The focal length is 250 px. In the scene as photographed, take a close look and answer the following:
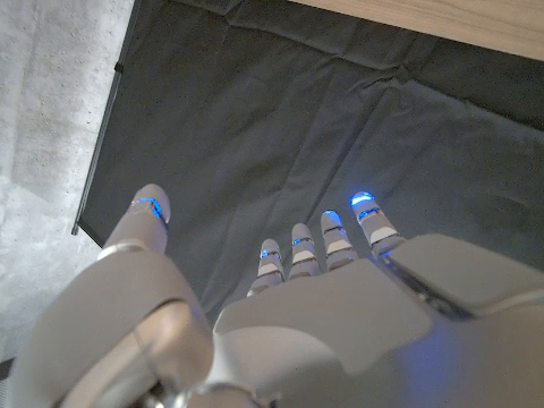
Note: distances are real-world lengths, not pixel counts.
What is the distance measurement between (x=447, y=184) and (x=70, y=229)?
1258 millimetres

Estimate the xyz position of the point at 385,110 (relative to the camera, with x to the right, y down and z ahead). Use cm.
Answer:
(20.9, -15.9, 50.5)

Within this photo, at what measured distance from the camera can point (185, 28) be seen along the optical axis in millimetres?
667

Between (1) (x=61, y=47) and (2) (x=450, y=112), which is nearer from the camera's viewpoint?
(2) (x=450, y=112)

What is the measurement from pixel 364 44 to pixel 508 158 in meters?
0.301

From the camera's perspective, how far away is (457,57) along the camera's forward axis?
470mm

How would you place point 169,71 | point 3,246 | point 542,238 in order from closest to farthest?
point 542,238, point 169,71, point 3,246

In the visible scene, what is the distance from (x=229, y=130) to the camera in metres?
0.629

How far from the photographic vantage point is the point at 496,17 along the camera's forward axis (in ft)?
1.205

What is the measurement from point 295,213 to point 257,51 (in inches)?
13.88

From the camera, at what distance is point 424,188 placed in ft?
1.607

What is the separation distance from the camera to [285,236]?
0.587 m

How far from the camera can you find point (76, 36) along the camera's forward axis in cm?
73.3

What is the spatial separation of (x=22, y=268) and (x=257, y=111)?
107.4 centimetres

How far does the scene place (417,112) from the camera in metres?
0.489

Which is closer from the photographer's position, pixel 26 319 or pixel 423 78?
pixel 423 78

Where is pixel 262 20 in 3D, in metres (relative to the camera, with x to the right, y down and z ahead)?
(-0.026, -0.378, 0.586)

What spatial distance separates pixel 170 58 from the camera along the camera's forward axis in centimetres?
69.0

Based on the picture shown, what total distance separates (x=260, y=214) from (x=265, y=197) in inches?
1.60

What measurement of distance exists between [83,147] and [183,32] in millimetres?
564

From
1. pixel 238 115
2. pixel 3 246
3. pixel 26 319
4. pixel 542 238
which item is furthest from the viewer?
pixel 26 319

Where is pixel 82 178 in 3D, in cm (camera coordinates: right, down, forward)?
(-75.4, -9.3, 92.3)

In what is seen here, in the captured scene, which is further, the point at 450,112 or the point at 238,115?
the point at 238,115
